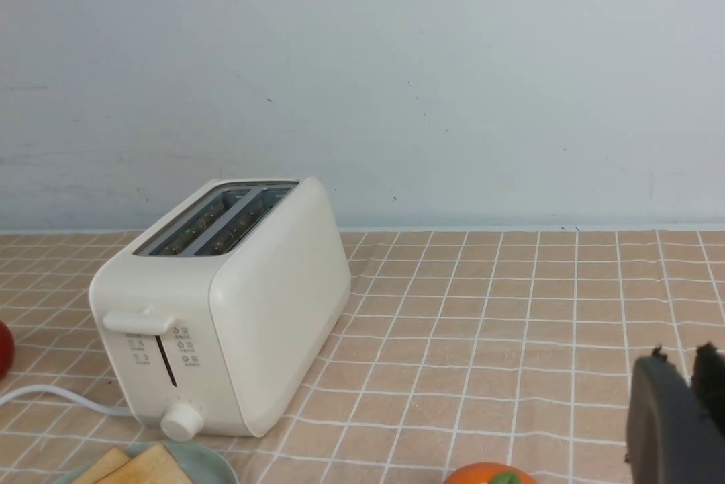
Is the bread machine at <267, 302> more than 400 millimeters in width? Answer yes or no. no
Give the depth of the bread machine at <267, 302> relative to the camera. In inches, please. Depth: 20 inches.
